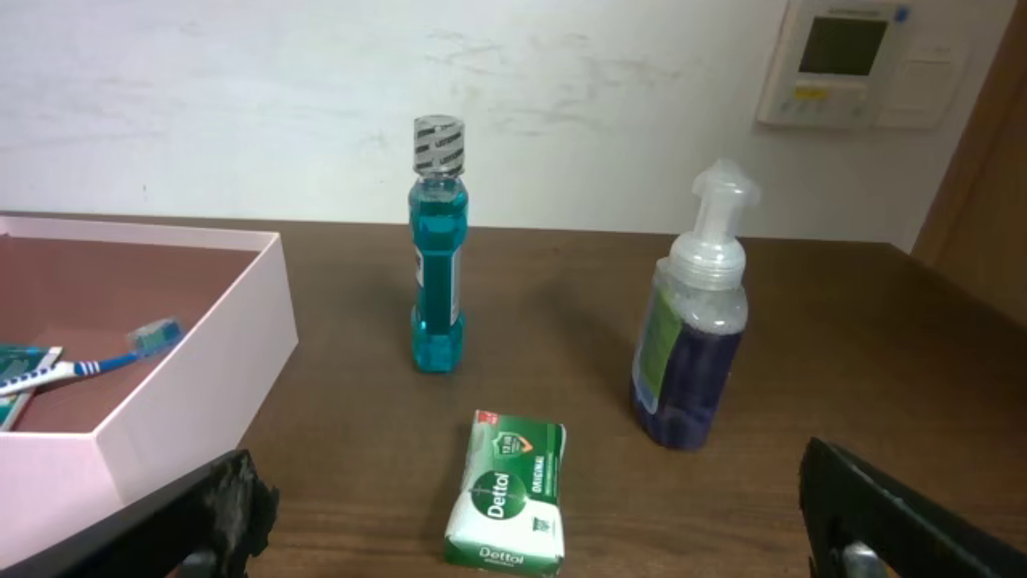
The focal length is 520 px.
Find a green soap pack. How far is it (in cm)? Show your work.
Position in the image: (504, 530)
Endpoints: (461, 486), (558, 502)
Size in the image = sqrt((558 - 461)**2 + (502 - 486)**2) = 98 px
True size ~ 4.9 cm
Depth = focal length * true size / size in the image = 520 * 4.9 / 98 = 26.0 cm
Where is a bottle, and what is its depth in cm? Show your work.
Position in the image: (697, 313)
Endpoints: (651, 292), (746, 315)
Size in the image = sqrt((746 - 651)**2 + (315 - 292)**2) = 98 px
True size ~ 5.5 cm
Depth = focal length * true size / size in the image = 520 * 5.5 / 98 = 29.2 cm
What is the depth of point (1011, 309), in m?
0.552
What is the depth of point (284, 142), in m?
0.569
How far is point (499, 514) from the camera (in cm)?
24.8
